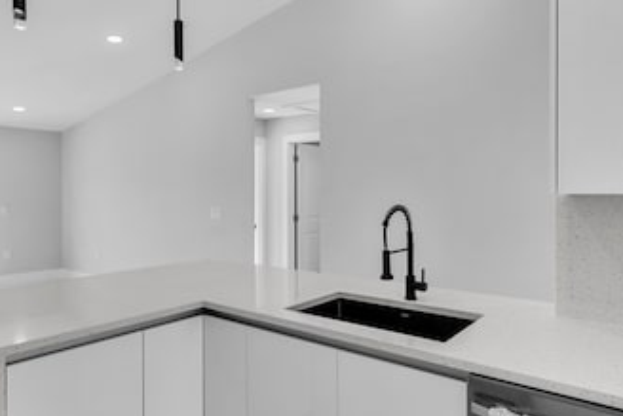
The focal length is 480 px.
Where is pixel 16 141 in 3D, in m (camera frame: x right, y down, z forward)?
(-4.23, -0.97, 7.13)

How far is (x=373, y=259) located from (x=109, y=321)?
2.52 meters

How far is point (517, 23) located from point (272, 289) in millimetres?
2420

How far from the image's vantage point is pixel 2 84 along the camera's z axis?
5.34m

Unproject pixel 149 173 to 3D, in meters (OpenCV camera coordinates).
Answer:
(-1.96, -0.43, 5.98)

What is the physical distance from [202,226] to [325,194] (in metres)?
1.77

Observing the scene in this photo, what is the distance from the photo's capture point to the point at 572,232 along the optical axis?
1635mm

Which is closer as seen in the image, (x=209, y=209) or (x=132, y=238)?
(x=209, y=209)

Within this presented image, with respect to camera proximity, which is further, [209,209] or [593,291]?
[209,209]

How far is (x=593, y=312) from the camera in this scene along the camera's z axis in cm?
160

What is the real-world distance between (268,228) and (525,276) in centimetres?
362

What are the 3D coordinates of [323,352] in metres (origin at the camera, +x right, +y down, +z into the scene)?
(0.05, 0.47, 1.59)

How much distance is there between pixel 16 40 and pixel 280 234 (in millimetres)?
3390

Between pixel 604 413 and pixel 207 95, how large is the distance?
15.7 feet

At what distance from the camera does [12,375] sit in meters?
1.48

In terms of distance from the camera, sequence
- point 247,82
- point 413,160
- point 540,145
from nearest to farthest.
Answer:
1. point 540,145
2. point 413,160
3. point 247,82

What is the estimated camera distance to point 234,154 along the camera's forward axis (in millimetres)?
4993

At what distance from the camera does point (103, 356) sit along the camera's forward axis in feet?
5.54

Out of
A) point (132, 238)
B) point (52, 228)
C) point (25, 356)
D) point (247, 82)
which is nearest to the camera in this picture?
point (25, 356)

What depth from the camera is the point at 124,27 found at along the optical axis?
4.46 metres

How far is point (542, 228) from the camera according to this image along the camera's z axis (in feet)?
10.2

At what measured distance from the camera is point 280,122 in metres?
6.11

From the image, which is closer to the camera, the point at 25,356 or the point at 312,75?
the point at 25,356
